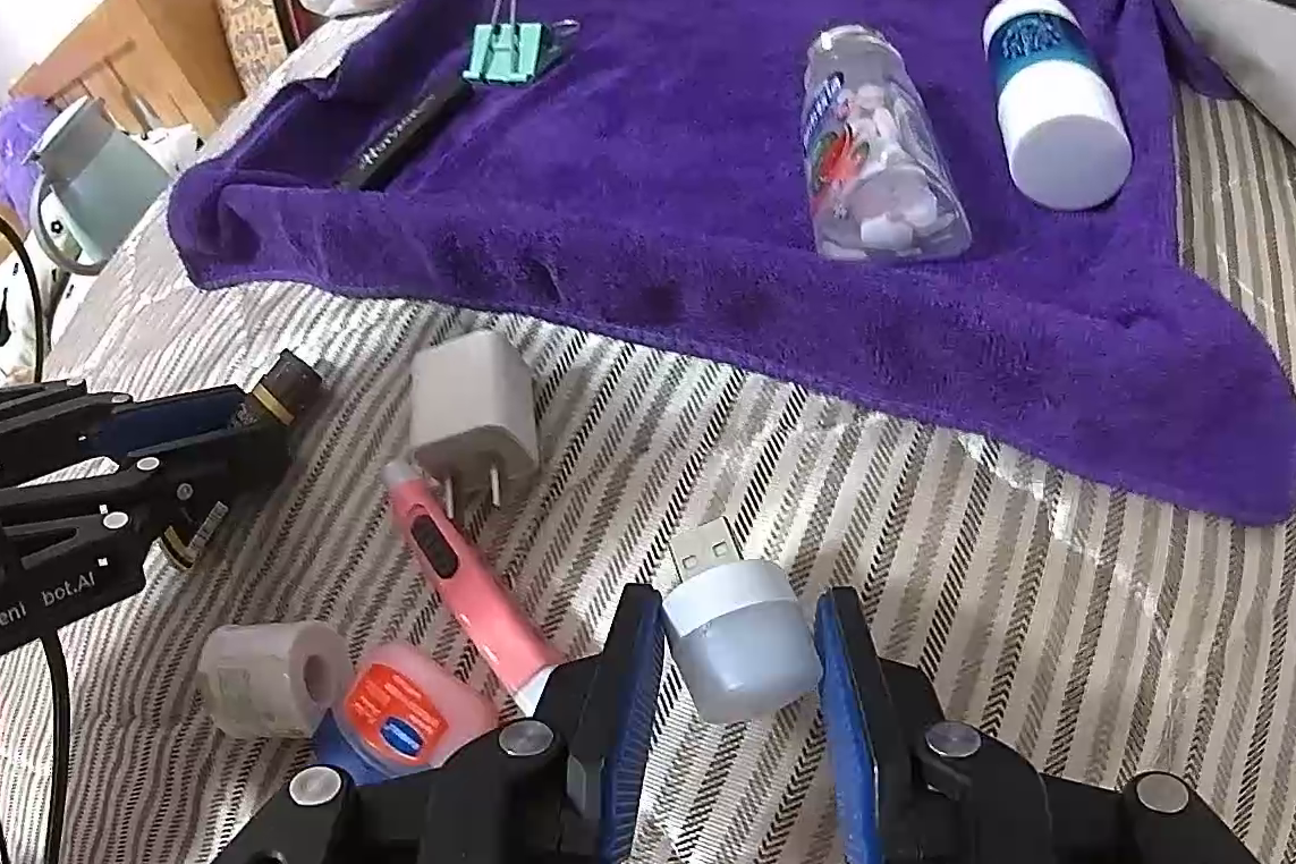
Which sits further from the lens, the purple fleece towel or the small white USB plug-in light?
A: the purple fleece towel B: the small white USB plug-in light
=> A: the purple fleece towel
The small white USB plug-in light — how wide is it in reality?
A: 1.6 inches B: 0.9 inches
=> B: 0.9 inches
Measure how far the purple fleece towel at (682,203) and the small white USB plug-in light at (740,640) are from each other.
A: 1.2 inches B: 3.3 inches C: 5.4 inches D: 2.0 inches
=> C: 5.4 inches
